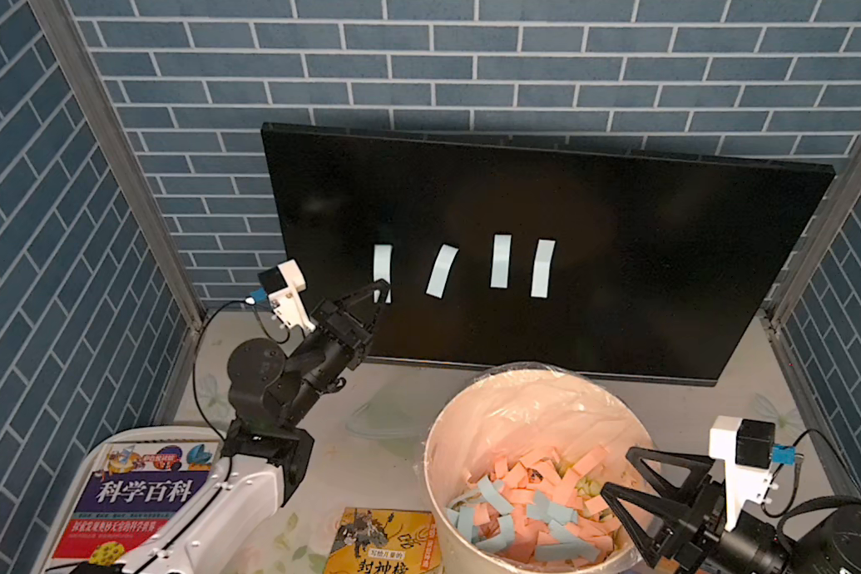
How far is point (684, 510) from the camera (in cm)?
50.8
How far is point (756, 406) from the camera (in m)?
1.10
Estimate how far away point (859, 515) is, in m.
0.46
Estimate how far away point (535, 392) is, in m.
0.77
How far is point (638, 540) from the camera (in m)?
0.54
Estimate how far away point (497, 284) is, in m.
0.73
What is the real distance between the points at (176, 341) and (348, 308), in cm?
66.4
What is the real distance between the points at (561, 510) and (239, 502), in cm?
42.9
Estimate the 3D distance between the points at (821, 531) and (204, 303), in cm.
115.1
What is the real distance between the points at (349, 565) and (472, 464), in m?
0.24
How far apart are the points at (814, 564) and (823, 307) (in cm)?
82.0
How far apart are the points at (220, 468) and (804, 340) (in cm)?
110.1
